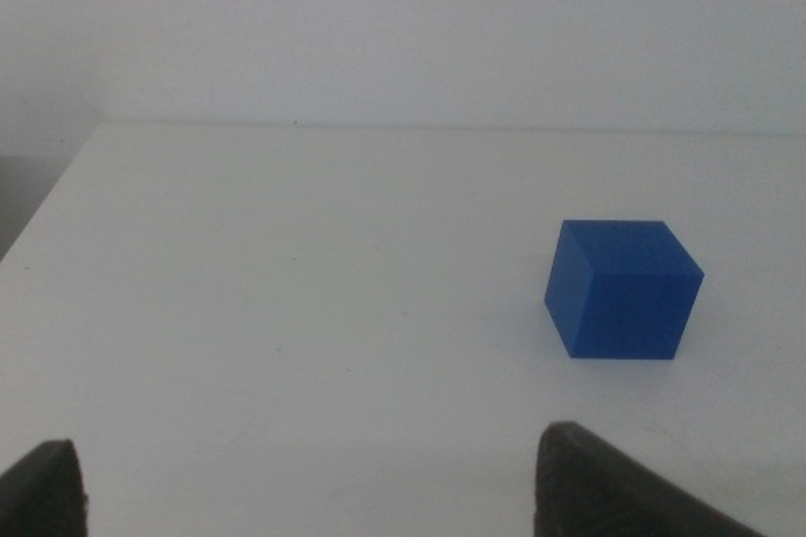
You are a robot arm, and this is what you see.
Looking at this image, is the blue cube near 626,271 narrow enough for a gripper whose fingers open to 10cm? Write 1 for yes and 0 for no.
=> 1
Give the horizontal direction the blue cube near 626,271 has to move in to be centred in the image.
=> left
